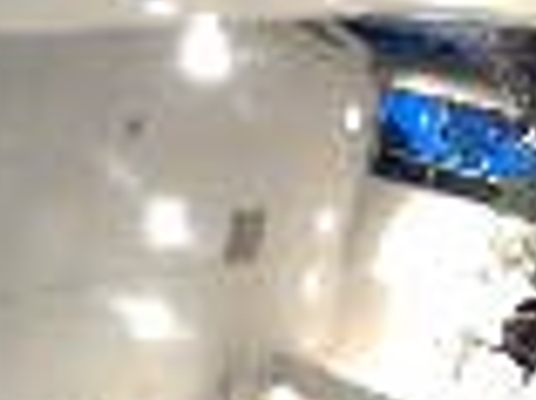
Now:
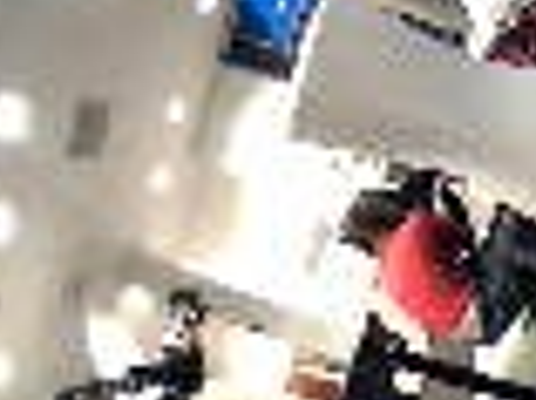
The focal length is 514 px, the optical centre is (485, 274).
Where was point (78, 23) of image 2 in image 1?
[234, 136]
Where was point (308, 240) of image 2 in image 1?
[456, 348]
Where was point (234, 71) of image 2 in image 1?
[383, 184]
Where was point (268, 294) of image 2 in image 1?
out of view
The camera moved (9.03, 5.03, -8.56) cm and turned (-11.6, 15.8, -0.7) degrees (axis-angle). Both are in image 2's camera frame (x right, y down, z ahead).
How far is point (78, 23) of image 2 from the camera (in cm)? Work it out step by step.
In image 1: (234, 136)
Lens distortion: too large to triangulate
Estimated depth ≈ 340.2 cm
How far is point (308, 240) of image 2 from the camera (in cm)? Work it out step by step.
In image 1: (456, 348)
Lens distortion: small
With the camera's turn undone = (456, 348) rotated by (11.6, -15.8, 0.7) degrees = (308, 243)
Disparity in y = 243 - 240 = 3 px, too small to triangulate
Estimated depth ≈ 630.5 cm
